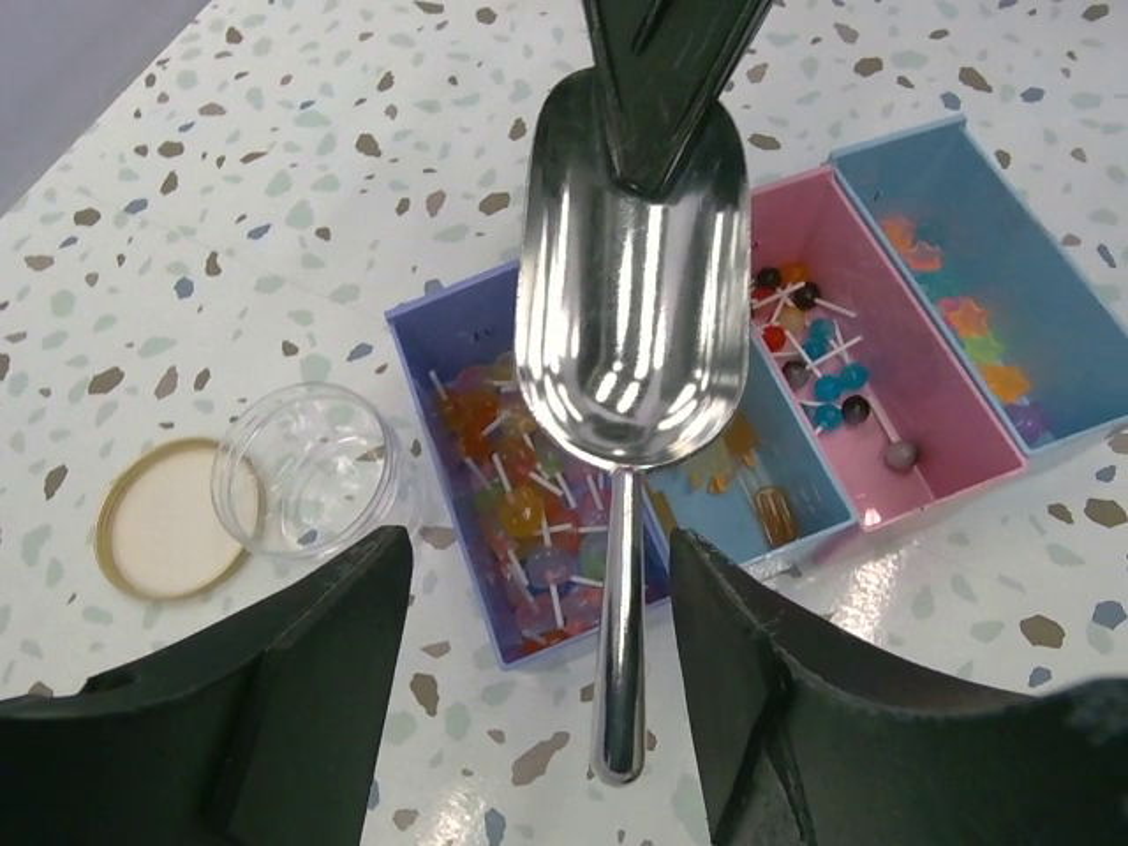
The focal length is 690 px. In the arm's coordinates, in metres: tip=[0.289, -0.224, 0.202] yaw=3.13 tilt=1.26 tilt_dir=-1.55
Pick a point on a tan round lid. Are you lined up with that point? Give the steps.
Tan round lid: at (170, 519)
Where the gripper would land if lowered straight down: (587, 634)
Error right in the image: about -0.221 m
Error up in the image: about 0.065 m
Image right, in the arm's axes = (cos(yaw), sin(yaw)) = (cos(3.13), sin(3.13)) = (-1.000, 0.012)
Image up, in the arm's axes = (-sin(yaw), cos(yaw)) = (-0.012, -1.000)
Move = error right * image right + error up * image up = -0.221 * (-1.000, 0.012) + 0.065 * (-0.012, -1.000) = (0.220, -0.068) m
New position = tip + move = (0.289, -0.224) + (0.220, -0.068) = (0.509, -0.292) m
Length of the move = sqrt(0.220^2 + (-0.068)^2) = 0.230 m
Lined up (within 0.02 m)? 0.230 >= 0.02, so no
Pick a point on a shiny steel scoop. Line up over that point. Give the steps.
Shiny steel scoop: at (633, 300)
Where the gripper would land if lowered straight down: (587, 634)
Error right in the image: about 0.023 m
Error up in the image: about 0.061 m
Image right, in the arm's axes = (cos(yaw), sin(yaw)) = (cos(3.13), sin(3.13)) = (-1.000, 0.012)
Image up, in the arm's axes = (-sin(yaw), cos(yaw)) = (-0.012, -1.000)
Move = error right * image right + error up * image up = 0.023 * (-1.000, 0.012) + 0.061 * (-0.012, -1.000) = (-0.024, -0.061) m
New position = tip + move = (0.289, -0.224) + (-0.024, -0.061) = (0.265, -0.285) m
Length of the move = sqrt((-0.024)^2 + (-0.061)^2) = 0.066 m
Lined up already (within 0.02 m)? 0.066 >= 0.02, so no
